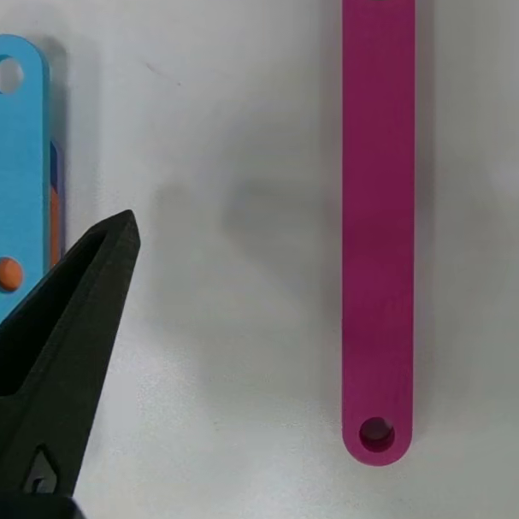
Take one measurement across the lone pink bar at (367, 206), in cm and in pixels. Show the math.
Physical size: about 1.8 cm
Endpoints: (341, 206), (415, 206)
Size in pixels = 415 - 341 = 74 px
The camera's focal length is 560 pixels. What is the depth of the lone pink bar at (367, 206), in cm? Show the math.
Distance from the camera = focal length * physical size / size in pixels = 560 * 1.8 / 74 = 13.6 cm
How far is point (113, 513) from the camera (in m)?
0.153
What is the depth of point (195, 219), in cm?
14.8
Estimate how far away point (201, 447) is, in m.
0.151
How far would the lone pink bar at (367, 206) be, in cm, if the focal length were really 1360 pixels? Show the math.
Distance from the camera = focal length * physical size / size in pixels = 1360 * 1.8 / 74 = 33.1 cm
